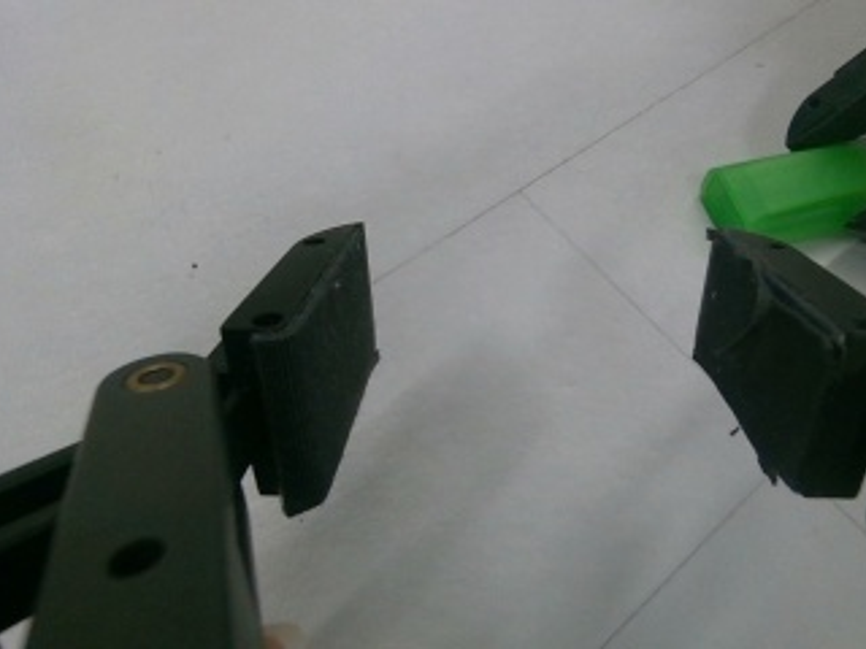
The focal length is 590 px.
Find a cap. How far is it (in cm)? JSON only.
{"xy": [799, 190], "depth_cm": 14.6}
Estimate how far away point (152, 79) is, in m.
0.172
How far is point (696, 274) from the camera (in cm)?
15.1
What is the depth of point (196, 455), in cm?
6.2
